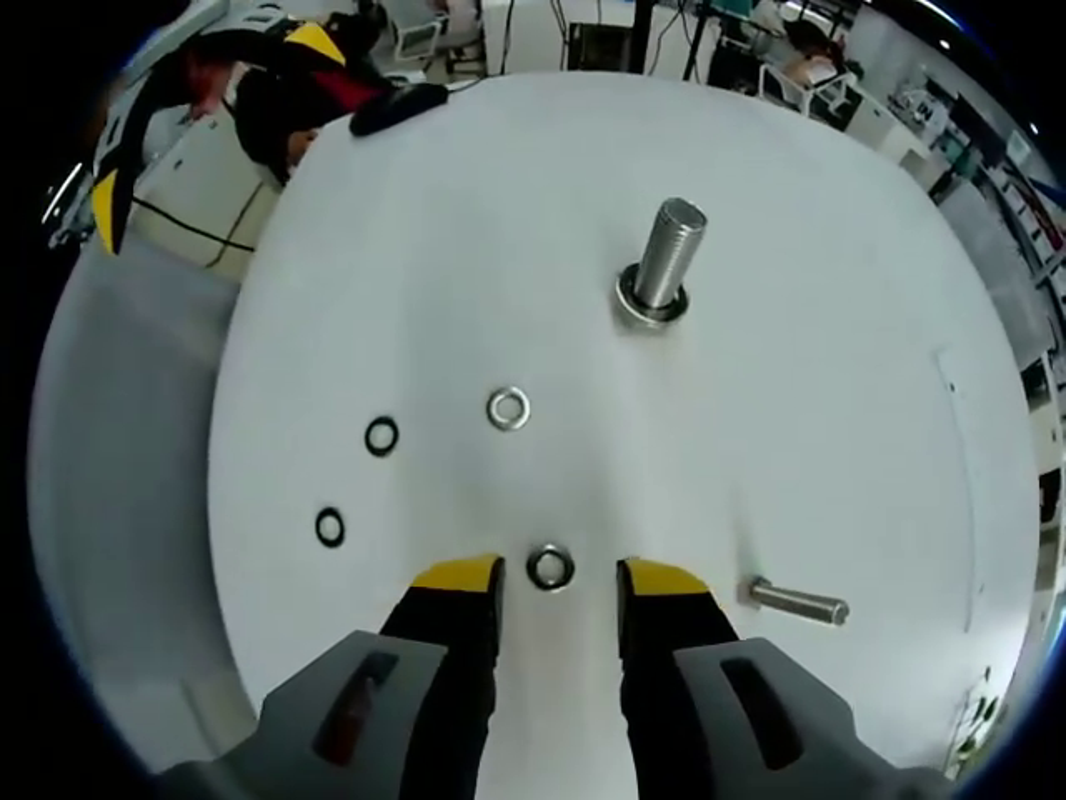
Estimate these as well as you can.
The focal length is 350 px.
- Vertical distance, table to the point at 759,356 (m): 0.000
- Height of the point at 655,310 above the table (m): 0.016
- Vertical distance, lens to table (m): 0.146
